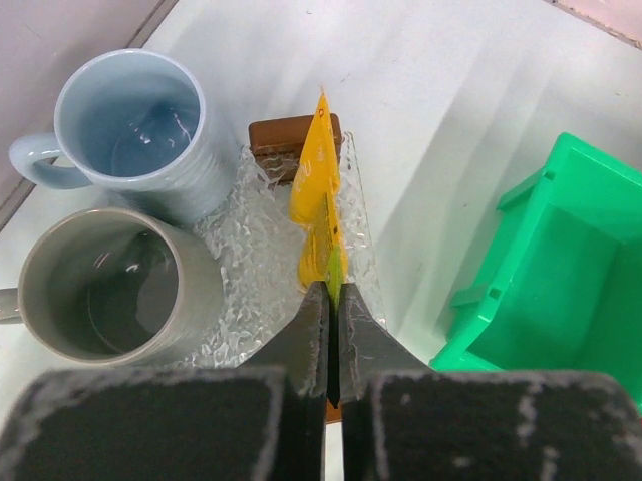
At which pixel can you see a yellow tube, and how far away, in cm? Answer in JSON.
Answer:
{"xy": [316, 190], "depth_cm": 23.4}

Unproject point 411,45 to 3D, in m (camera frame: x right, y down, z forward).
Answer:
(0.082, -0.176, 0.385)

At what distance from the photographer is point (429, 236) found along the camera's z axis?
13.66 inches

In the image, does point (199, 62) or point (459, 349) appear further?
point (199, 62)

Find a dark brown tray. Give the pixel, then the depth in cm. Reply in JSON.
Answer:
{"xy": [294, 135], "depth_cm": 27.8}

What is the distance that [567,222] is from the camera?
1.144 ft

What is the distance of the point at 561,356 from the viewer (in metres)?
0.326

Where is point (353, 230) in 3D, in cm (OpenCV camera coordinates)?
(2.7, -0.8, 34.6)

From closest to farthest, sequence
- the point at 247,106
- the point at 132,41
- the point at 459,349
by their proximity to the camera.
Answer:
the point at 459,349 → the point at 247,106 → the point at 132,41

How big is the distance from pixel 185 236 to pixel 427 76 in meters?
0.250

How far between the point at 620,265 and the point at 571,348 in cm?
7.9

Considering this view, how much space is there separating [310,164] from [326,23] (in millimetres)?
223

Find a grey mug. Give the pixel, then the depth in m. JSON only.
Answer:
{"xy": [105, 286], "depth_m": 0.323}

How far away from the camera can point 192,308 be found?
0.263 m

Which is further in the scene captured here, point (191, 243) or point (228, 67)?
point (228, 67)

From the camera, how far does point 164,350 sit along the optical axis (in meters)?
0.265

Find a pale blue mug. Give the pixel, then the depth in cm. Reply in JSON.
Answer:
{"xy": [130, 125], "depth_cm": 33.6}

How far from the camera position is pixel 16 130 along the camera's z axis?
36.9 centimetres

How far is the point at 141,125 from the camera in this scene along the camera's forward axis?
34.1 centimetres

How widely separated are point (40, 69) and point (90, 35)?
5.5 cm

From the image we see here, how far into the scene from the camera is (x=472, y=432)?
0.031m
